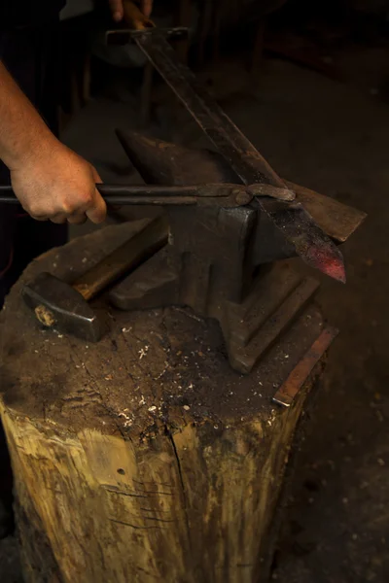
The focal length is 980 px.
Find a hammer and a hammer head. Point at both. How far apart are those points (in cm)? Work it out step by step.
Hammer: pixel (82, 291), depth ~ 129.5 cm
Hammer head: pixel (61, 307), depth ~ 124.3 cm
Gap across the image ~ 2.9 cm
Depth gap = 129.5 - 124.3 = 5.2 cm
Distance = sqrt(gap across the image**2 + depth gap**2) = sqrt(2.9**2 + 5.2**2) = 6.0 cm
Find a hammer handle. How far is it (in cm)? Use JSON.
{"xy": [123, 258], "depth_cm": 134.3}
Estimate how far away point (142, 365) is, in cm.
124.6
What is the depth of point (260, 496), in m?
1.308
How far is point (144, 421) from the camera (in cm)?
118.7
